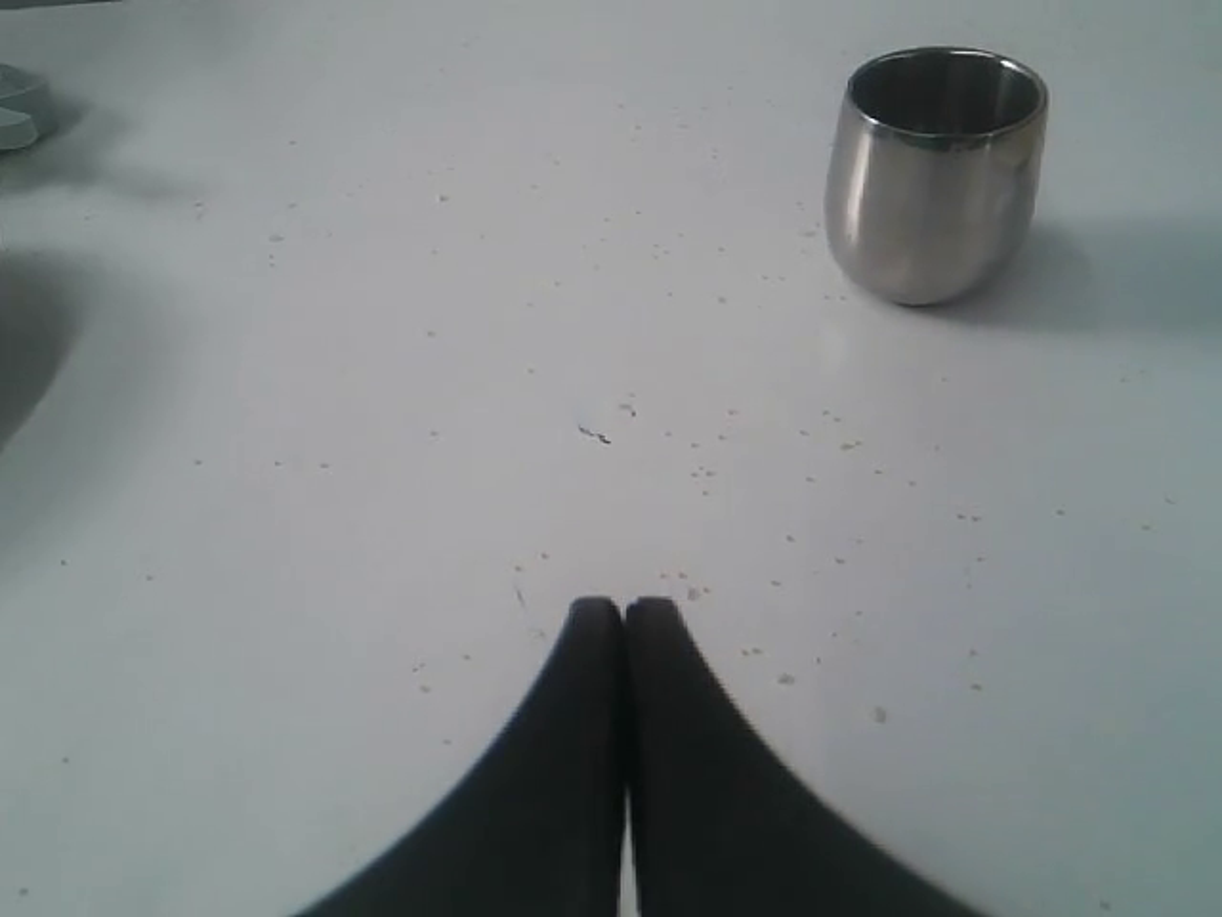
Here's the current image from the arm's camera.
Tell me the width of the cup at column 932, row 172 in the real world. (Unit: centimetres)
7.0 centimetres
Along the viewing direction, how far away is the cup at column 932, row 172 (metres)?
0.315 metres
